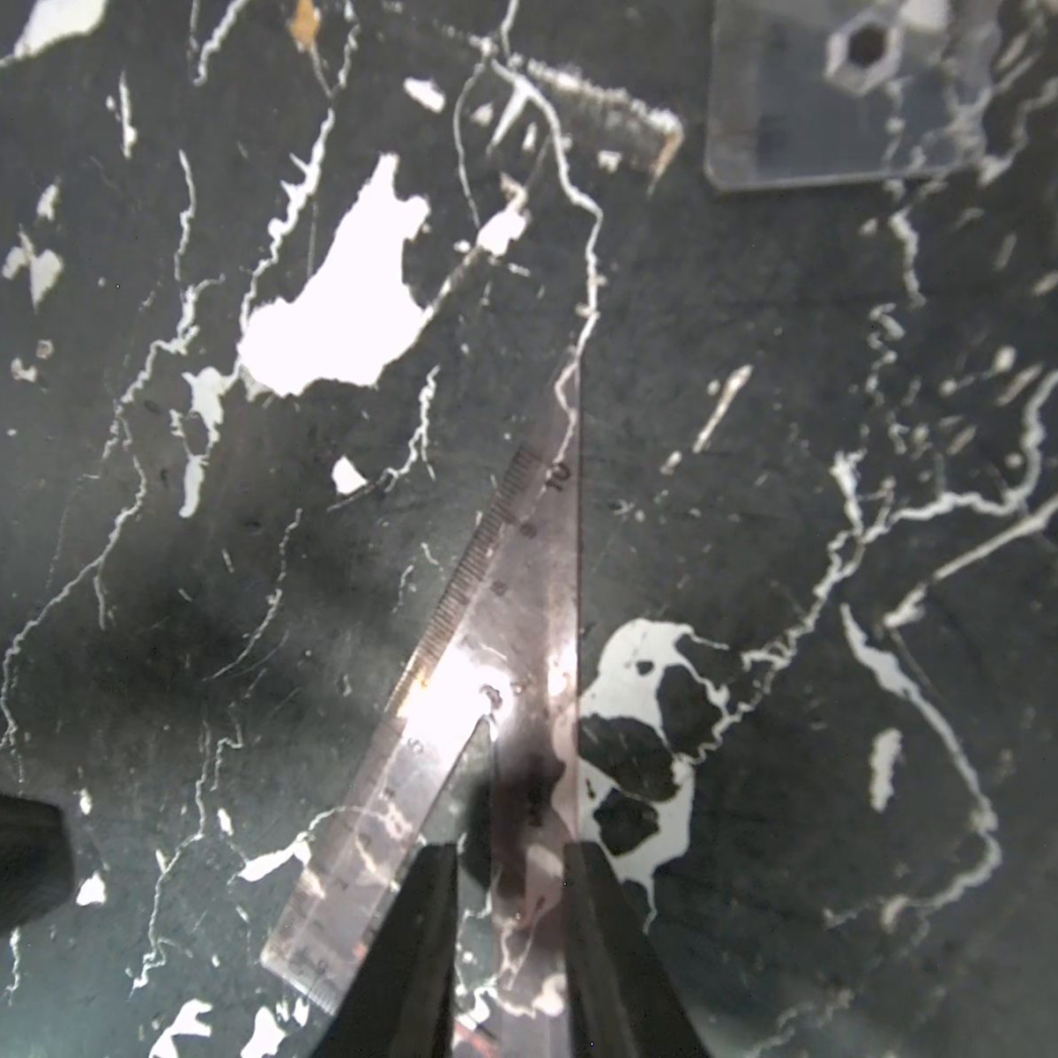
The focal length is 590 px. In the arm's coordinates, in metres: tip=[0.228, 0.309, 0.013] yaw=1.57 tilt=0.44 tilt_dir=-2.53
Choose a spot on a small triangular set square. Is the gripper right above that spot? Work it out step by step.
Small triangular set square: pixel (515, 597)
Where the gripper would land: (525, 854)
Gap right in the picture ≈ -0.001 m
Gap up in the picture ≈ 0.042 m
Picture right, in the arm's axes = (cos(yaw), sin(yaw)) = (cos(1.57), sin(1.57)) = (0.001, 1.000)
Picture up, in the arm's axes = (-sin(yaw), cos(yaw)) = (-1.000, 0.001)
Move = gap right × picture right + gap up × picture up = -0.001 × (0.001, 1.000) + 0.042 × (-1.000, 0.001) = (-0.042, -0.001) m
Goal = tip + move = (0.228, 0.309) + (-0.042, -0.001) = (0.186, 0.308) m
Distance to move = √((-0.042)² + (-0.001)²) = 0.042 m
Lined up (within 0.02 m)? 0.042 ≥ 0.02, so no
